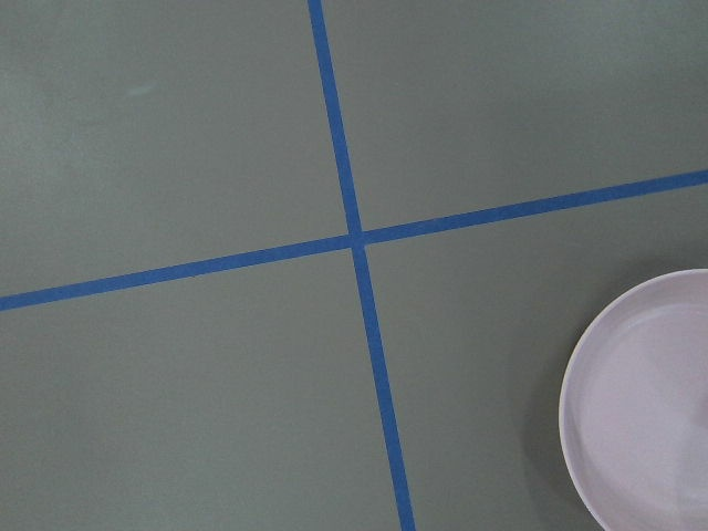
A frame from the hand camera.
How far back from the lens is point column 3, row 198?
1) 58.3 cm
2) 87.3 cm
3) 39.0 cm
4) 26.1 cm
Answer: 3) 39.0 cm
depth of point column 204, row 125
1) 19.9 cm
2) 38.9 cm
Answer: 2) 38.9 cm
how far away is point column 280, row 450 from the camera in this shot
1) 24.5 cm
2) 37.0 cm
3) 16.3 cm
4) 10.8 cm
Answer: 2) 37.0 cm
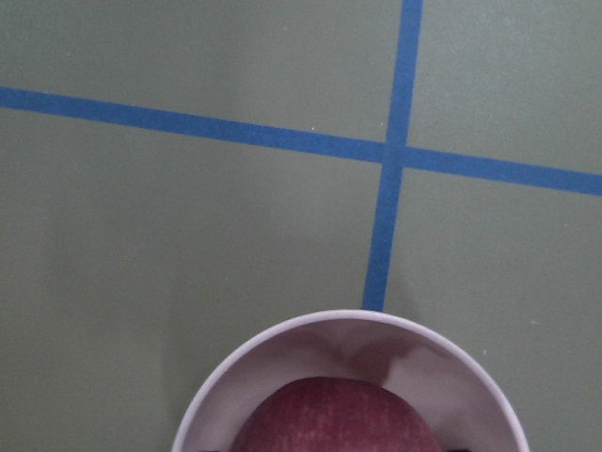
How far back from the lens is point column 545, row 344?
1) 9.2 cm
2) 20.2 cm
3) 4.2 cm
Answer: 2) 20.2 cm
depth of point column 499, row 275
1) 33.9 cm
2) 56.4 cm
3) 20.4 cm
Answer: 3) 20.4 cm
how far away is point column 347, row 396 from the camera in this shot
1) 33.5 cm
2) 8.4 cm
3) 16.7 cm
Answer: 3) 16.7 cm
